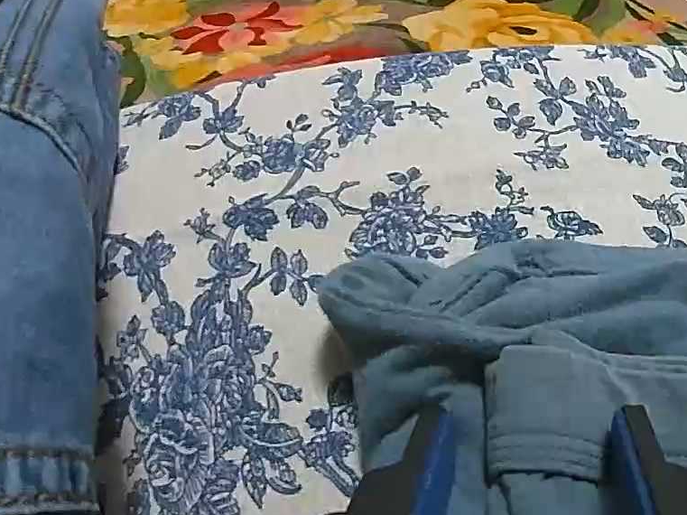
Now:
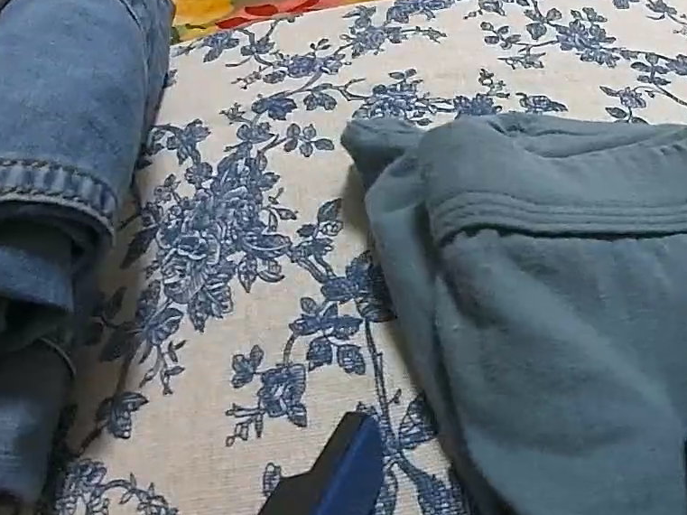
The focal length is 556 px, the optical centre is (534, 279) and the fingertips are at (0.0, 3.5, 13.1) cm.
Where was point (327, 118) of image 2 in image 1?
[318, 242]
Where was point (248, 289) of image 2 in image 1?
[260, 504]
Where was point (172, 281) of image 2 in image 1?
[162, 484]
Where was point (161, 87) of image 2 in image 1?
[111, 186]
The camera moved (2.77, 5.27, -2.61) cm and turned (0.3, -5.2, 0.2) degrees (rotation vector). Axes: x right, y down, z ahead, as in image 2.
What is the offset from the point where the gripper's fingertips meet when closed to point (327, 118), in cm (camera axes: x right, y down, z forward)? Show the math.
Same point in image 1: (318, 242)
Lens distortion: too large to triangulate
Depth by eye: about 20.1 cm
Right of the camera: about -8.2 cm
Down from the camera: about -6.3 cm
From the fingertips = (right, down, depth) - fingertips = (-8.2, -6.3, 20.1) - (0.0, 3.5, 13.1) = (-8.2, -9.8, 7.0) cm
Is that point where the fingertips would close? no
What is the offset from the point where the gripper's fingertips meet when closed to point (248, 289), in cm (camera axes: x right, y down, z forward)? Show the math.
Same point in image 1: (260, 504)
Lens distortion: too large to triangulate
Depth by eye: about 14.7 cm
Right of the camera: about -8.4 cm
Down from the camera: about 0.3 cm
From the fingertips = (right, down, depth) - fingertips = (-8.4, 0.3, 14.7) - (0.0, 3.5, 13.1) = (-8.4, -3.2, 1.6) cm
Is that point where the fingertips would close? no
